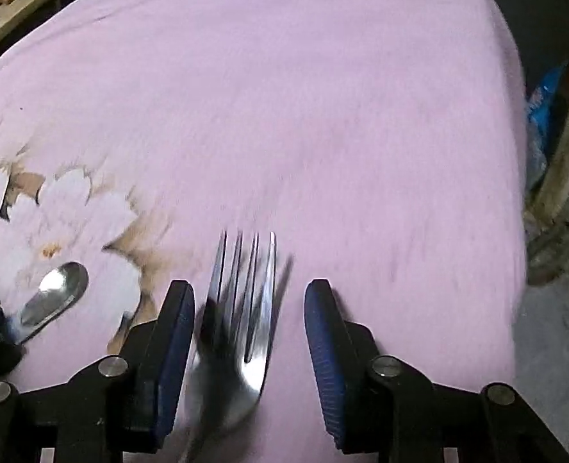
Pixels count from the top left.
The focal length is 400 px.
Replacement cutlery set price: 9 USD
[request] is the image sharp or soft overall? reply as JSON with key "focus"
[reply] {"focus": "soft"}
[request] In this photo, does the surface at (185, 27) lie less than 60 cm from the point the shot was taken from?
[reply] Yes.
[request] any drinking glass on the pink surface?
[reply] No, none visible.
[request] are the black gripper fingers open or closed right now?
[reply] The gripper fingers are open, with a gap between them.
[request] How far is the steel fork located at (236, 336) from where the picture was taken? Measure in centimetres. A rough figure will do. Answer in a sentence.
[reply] The camera's distance to the steel fork located at (236, 336) comes out to 13 cm.
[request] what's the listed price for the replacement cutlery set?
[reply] The replacement cutlery set is listed at 9 USD.
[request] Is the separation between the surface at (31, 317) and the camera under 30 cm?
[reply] Yes.
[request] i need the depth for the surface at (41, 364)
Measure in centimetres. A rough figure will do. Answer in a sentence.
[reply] From where the picture was taken, the surface at (41, 364) is about 13 cm away.
